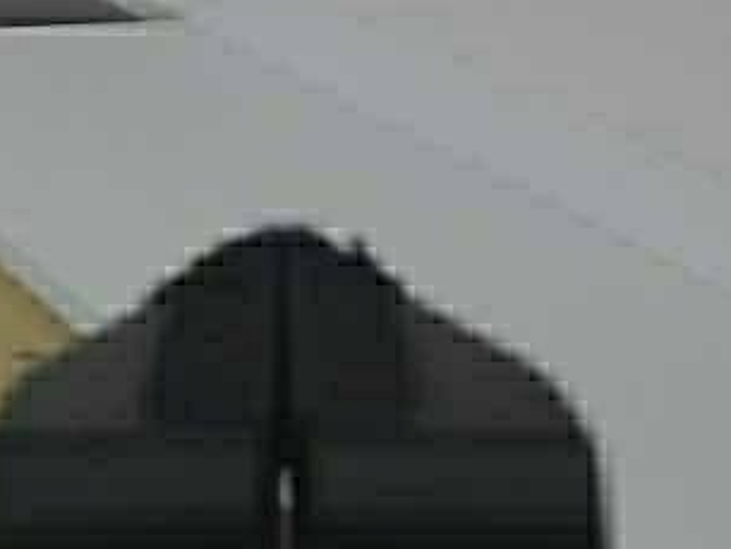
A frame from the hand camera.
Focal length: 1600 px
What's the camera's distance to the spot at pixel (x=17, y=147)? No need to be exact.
Close to 1.5 m.
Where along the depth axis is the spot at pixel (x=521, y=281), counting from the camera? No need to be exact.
Looks like 1.4 m.
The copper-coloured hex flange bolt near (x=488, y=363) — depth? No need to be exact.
I can't spot any copper-coloured hex flange bolt.
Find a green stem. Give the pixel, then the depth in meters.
I can't answer that: there isn't a green stem in the photo.
